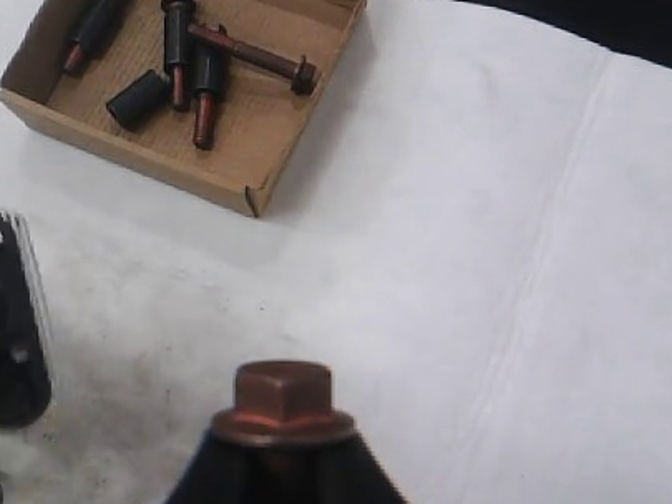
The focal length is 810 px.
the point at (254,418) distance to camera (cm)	11
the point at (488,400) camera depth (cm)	41
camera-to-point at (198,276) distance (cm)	43
